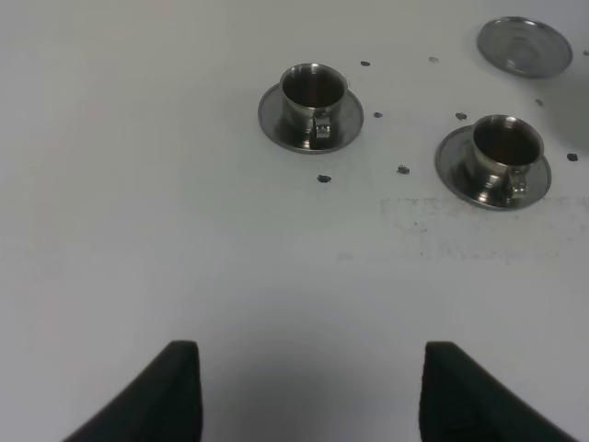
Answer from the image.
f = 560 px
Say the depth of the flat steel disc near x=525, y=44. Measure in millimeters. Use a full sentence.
The z-distance from the camera to the flat steel disc near x=525, y=44 is 609 mm.
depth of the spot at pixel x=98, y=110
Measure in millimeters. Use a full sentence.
Seen from the camera, the spot at pixel x=98, y=110 lies at a depth of 519 mm.
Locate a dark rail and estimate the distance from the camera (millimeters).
There isn't a dark rail in this view.
